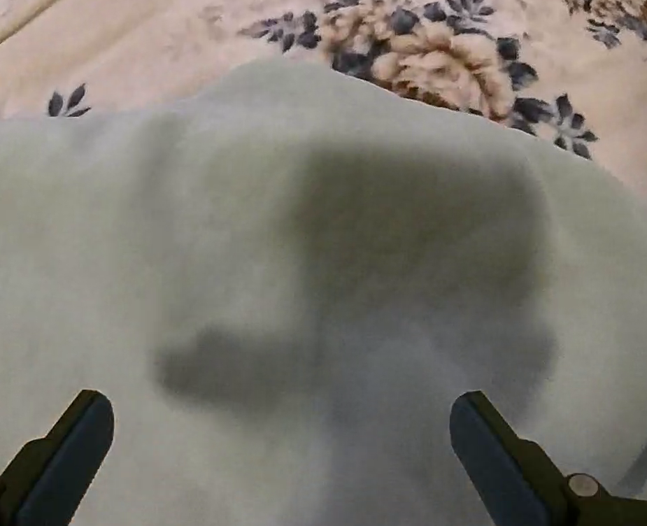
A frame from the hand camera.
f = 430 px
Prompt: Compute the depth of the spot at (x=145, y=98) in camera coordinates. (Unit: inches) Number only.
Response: 9.3

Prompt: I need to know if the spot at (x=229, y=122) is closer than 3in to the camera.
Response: no

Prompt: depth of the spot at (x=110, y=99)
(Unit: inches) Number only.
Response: 9.2

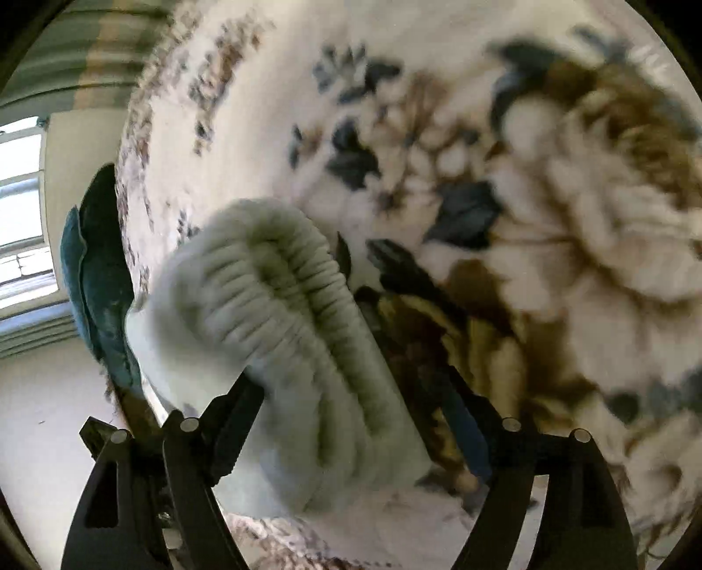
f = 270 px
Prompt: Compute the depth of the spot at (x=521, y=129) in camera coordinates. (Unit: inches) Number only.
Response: 4.8

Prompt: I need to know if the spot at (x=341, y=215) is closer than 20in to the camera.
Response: yes

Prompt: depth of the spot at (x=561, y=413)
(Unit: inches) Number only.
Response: 5.0

